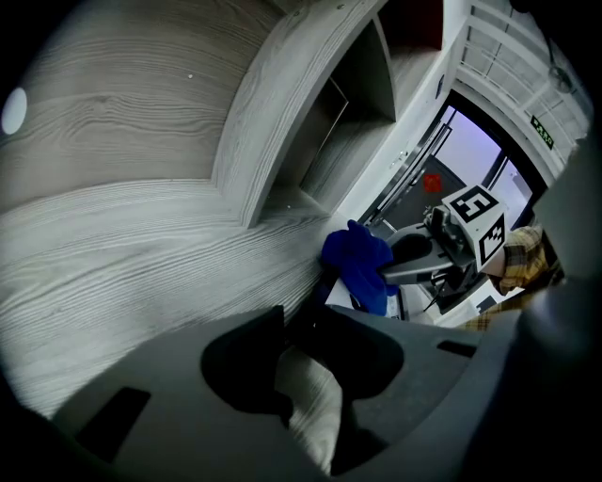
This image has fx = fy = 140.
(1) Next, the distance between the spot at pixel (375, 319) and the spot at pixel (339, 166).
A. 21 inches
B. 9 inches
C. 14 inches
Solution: C. 14 inches
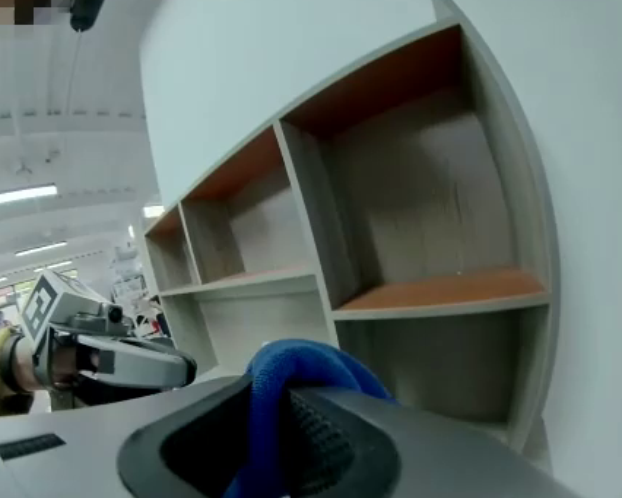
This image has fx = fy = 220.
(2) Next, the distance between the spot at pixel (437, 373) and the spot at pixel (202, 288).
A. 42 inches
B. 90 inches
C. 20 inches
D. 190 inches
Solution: C. 20 inches
